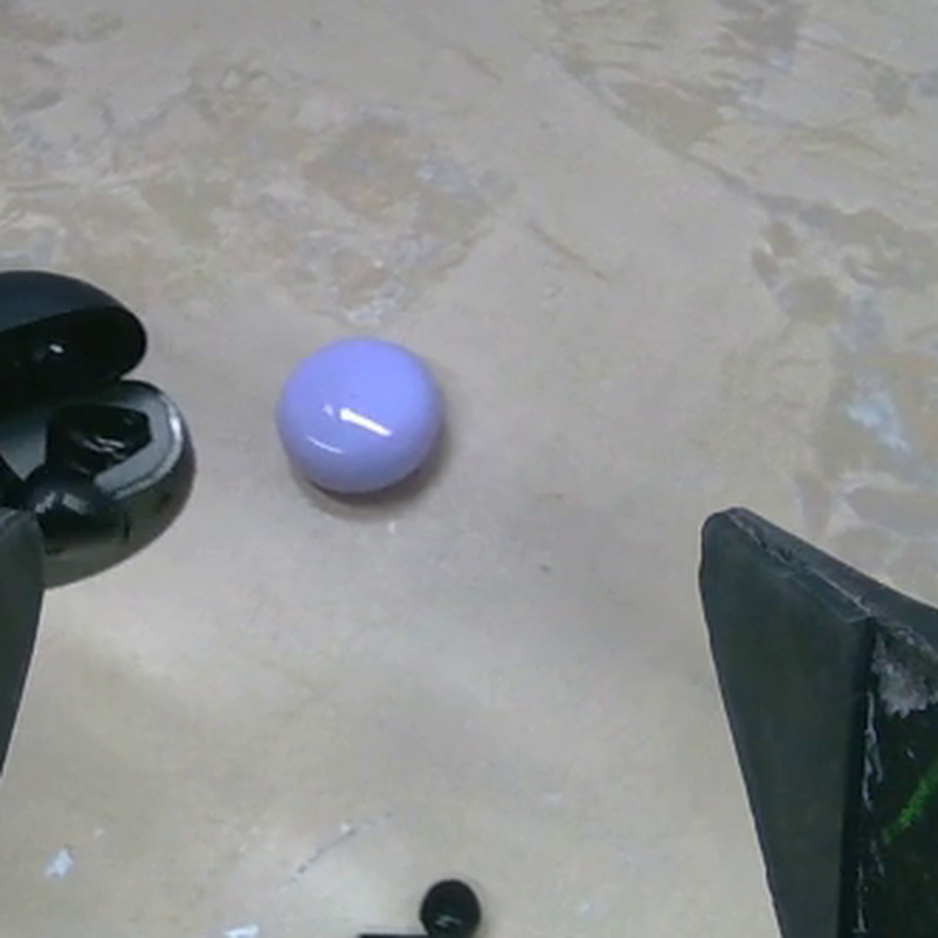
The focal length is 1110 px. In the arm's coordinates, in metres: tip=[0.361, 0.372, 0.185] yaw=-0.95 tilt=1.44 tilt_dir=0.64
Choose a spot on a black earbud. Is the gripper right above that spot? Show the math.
Black earbud: pixel (452, 911)
Going straight down, the gripper lands at: (466, 803)
Error right in the image ~ -0.004 m
Error up in the image ~ -0.028 m
Image right, in the arm's axes = (cos(yaw), sin(yaw)) = (cos(-0.95), sin(-0.95)) = (0.582, -0.813)
Image up, in the arm's axes = (-sin(yaw), cos(yaw)) = (0.813, 0.582)
Move = error right * image right + error up * image up = -0.004 * (0.582, -0.813) + (-0.028) * (0.813, 0.582) = (-0.025, -0.013) m
Goal = tip + move = (0.361, 0.372) + (-0.025, -0.013) = (0.336, 0.359) m
Length of the move = sqrt((-0.025)**2 + (-0.013)**2) = 0.028 m
Lined up (within 0.02 m)? 0.028 >= 0.02, so no
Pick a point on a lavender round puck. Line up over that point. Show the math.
Lavender round puck: pixel (356, 415)
Going straight down, the gripper lands at: (466, 803)
Error right in the image ~ -0.026 m
Error up in the image ~ 0.106 m
Image right, in the arm's axes = (cos(yaw), sin(yaw)) = (cos(-0.95), sin(-0.95)) = (0.582, -0.813)
Image up, in the arm's axes = (-sin(yaw), cos(yaw)) = (0.813, 0.582)
Move = error right * image right + error up * image up = -0.026 * (0.582, -0.813) + 0.106 * (0.813, 0.582) = (0.071, 0.083) m
Goal = tip + move = (0.361, 0.372) + (0.071, 0.083) = (0.432, 0.455) m
Length of the move = sqrt(0.071**2 + 0.083**2) = 0.109 m
Lined up before moving (within 0.02 m)? 0.109 >= 0.02, so no
